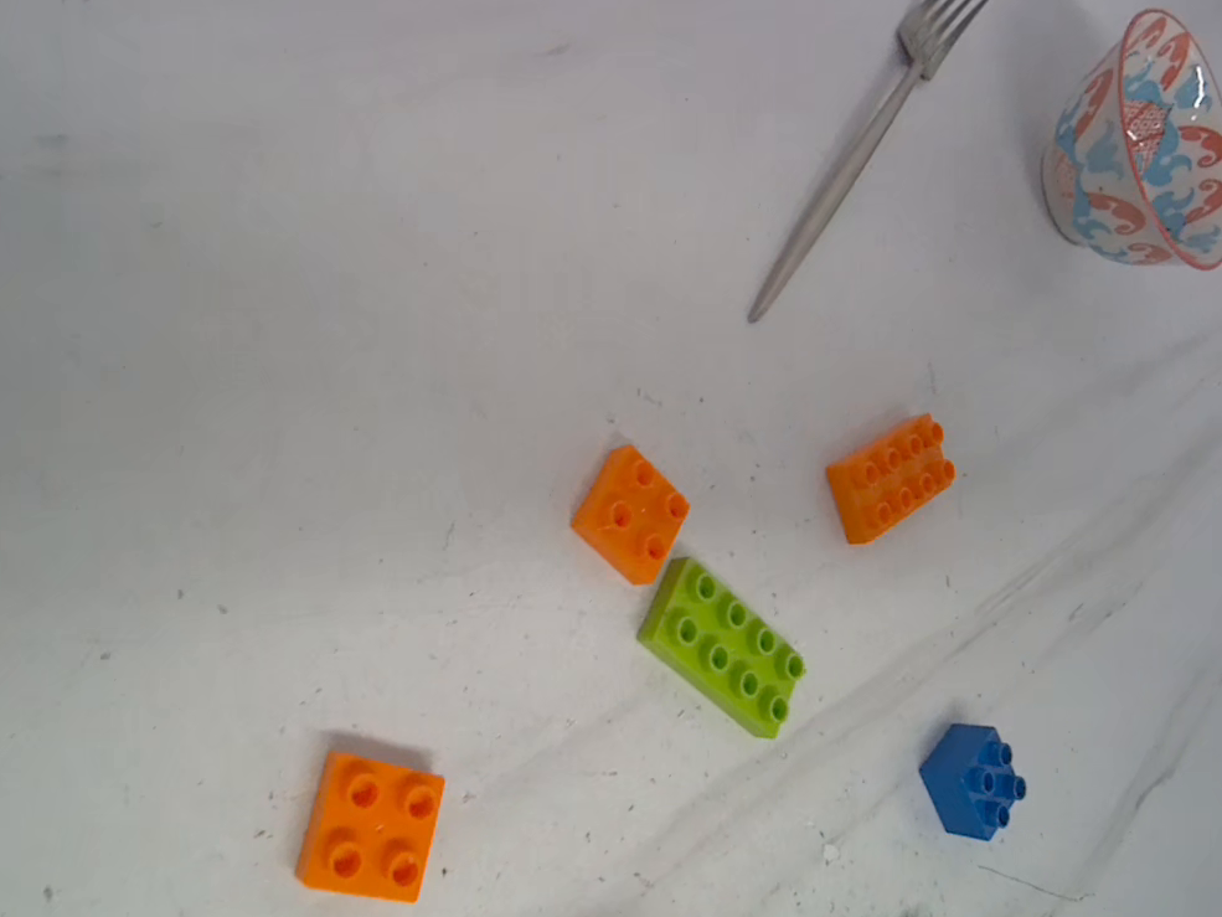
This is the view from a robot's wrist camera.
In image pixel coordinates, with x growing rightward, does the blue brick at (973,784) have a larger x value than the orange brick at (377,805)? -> yes
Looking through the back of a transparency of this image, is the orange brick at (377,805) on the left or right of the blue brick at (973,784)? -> right
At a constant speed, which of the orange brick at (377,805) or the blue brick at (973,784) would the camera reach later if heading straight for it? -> the blue brick
